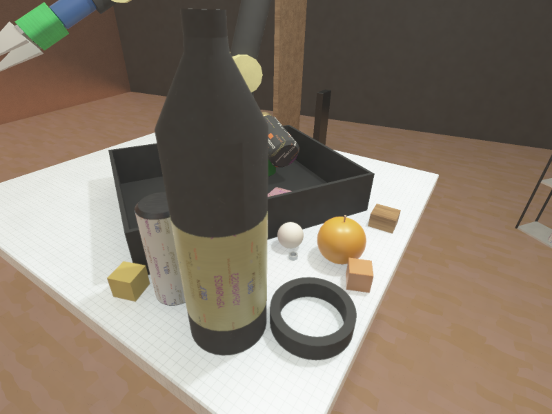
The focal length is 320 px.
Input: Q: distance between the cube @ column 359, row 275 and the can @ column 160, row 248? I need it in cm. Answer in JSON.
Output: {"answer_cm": 24.1}
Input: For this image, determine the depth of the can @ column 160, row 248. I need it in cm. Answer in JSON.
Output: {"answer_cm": 34.2}
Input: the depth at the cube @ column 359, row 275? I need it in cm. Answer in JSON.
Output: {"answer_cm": 40.5}
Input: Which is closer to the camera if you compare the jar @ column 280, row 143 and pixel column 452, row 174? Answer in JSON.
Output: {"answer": "jar @ column 280, row 143"}
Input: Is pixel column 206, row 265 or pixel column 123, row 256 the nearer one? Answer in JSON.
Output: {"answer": "pixel column 206, row 265"}
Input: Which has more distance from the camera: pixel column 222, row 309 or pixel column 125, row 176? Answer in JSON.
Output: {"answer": "pixel column 125, row 176"}
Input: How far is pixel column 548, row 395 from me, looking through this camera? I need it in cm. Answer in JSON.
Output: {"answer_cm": 100.4}
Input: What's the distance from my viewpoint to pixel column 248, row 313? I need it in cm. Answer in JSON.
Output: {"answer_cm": 31.6}
